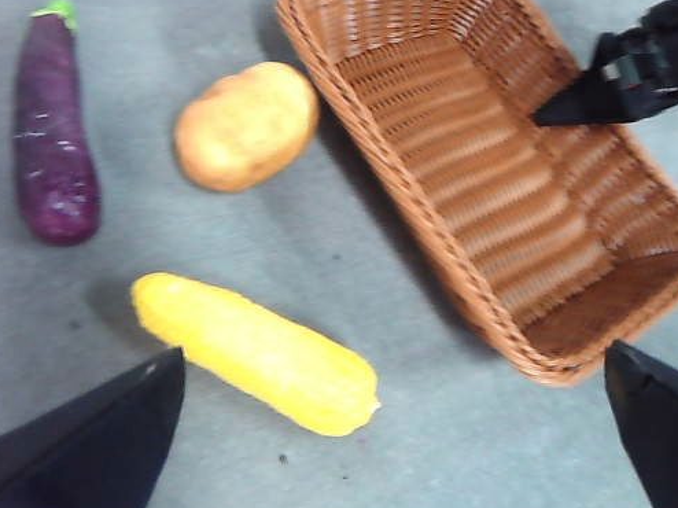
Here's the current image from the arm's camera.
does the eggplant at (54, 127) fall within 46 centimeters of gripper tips Yes
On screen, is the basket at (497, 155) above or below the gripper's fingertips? Above
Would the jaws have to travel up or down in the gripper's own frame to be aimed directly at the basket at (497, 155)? down
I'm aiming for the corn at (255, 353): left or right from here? left
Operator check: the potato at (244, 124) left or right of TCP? left
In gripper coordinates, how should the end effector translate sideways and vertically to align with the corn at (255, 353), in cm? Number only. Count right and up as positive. (-7.0, -8.8)
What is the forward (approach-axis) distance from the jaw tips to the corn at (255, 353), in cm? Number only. 15.3
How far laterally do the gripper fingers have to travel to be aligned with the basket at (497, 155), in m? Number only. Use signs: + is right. +0.076
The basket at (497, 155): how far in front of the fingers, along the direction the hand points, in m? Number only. 0.350
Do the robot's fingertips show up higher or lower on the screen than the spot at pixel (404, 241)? Lower
